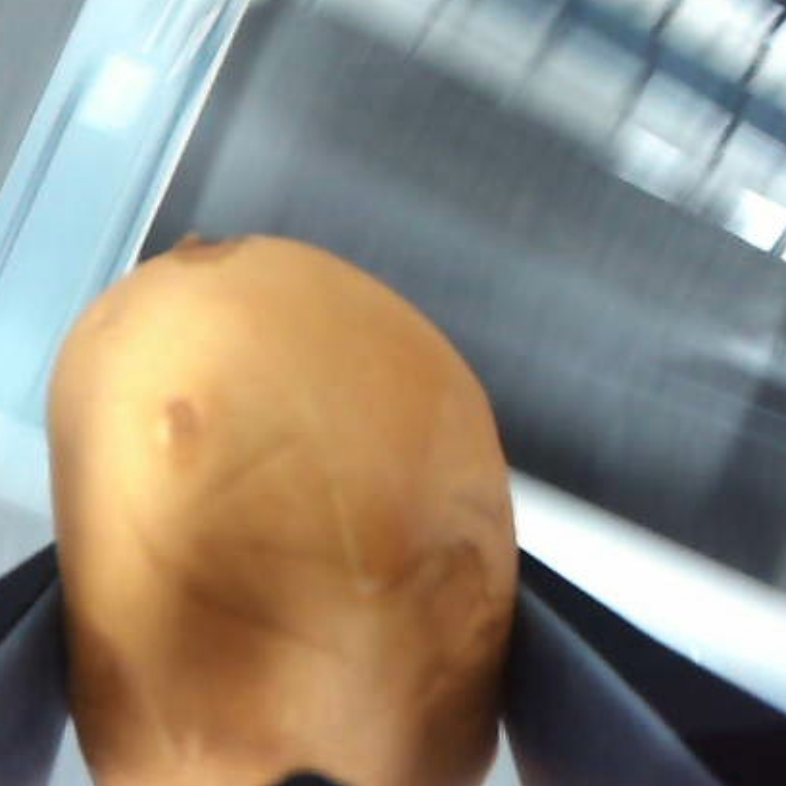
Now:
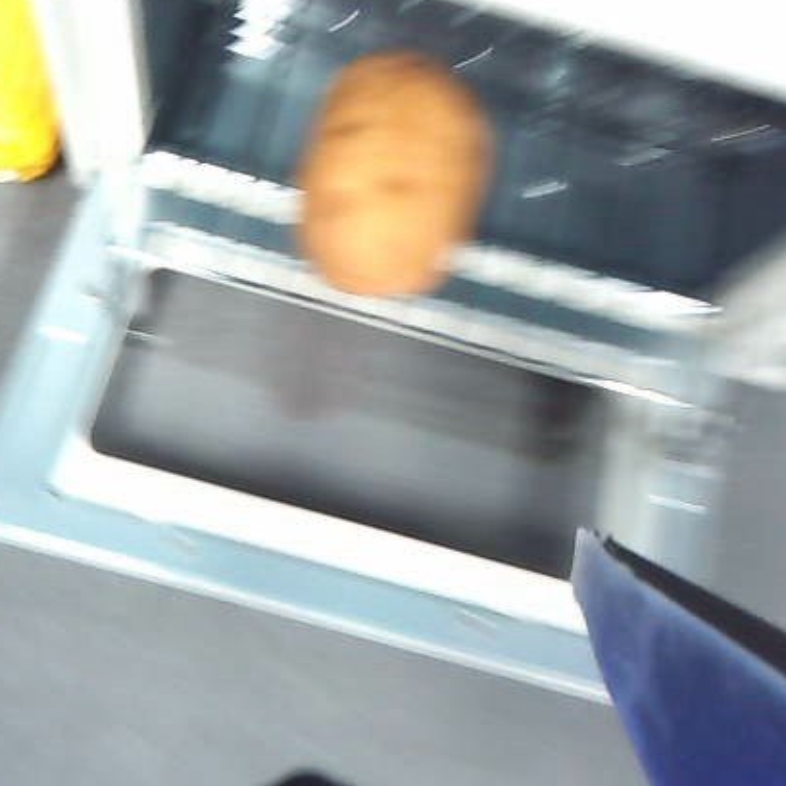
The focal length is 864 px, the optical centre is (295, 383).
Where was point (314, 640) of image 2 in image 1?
hidden
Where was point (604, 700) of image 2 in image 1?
on the gripper
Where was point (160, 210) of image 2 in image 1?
out of view
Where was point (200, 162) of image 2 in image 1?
out of view
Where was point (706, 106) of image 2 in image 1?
out of view
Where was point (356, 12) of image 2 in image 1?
out of view
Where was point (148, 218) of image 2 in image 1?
out of view
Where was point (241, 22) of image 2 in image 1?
out of view
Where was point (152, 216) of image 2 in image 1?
out of view
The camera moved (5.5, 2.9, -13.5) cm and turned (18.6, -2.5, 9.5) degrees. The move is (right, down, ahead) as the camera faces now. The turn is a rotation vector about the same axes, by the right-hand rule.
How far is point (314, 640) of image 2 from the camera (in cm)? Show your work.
Same point in image 1: hidden, so can't triangulate
Depth: about 36.8 cm
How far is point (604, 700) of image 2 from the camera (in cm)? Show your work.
Same point in image 1: it moves with the camera, so can't triangulate
Depth: about 8.4 cm
